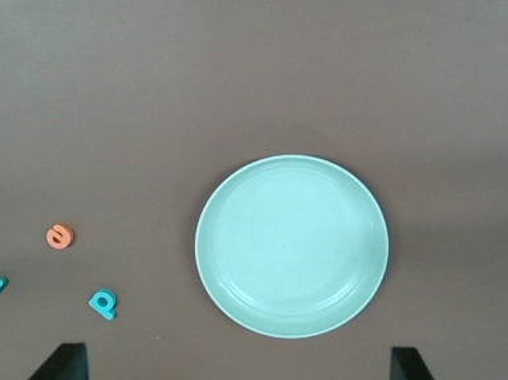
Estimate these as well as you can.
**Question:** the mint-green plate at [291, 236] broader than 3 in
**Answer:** Yes.

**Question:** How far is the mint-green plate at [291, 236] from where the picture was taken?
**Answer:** Roughly 0.546 m.

